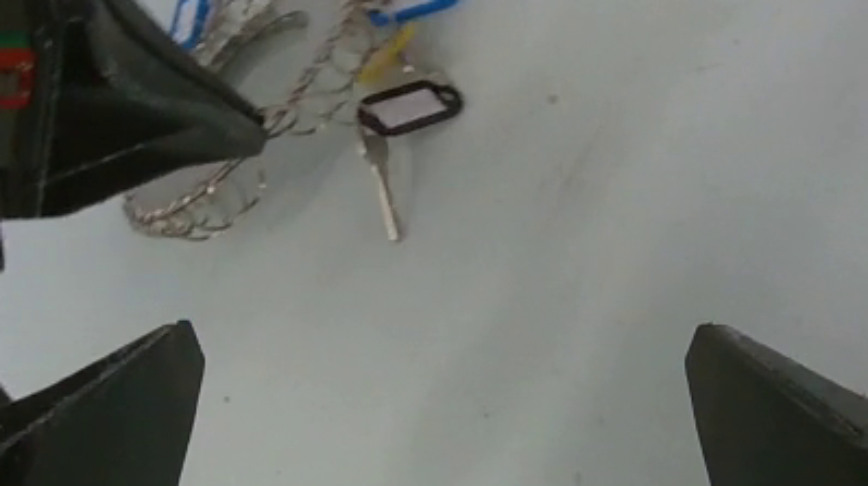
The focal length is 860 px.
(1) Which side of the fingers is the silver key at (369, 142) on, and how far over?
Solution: About 3.3 centimetres left, I think.
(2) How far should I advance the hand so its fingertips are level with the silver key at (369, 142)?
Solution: Approx. 18.2 centimetres.
